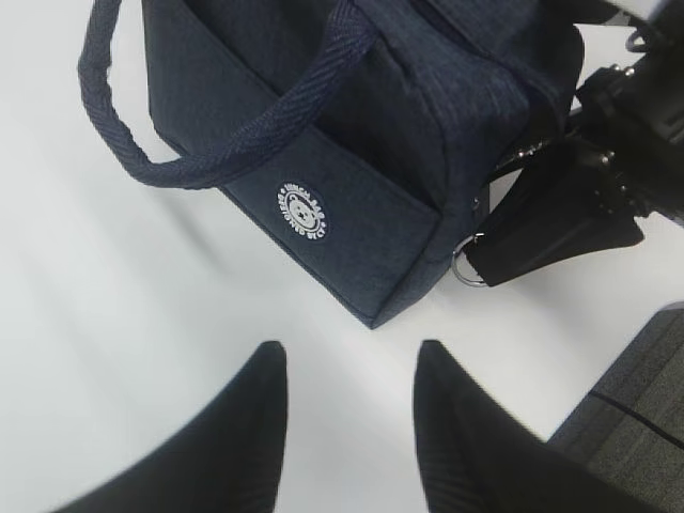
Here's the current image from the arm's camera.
L/R offset to the white logo seen at (300,208)	2.6 centimeters left
fingertip distance (the bag seen at (361,170))	13.2 centimeters
the white logo seen at (300,208) distance from viewpoint	27.9 centimeters
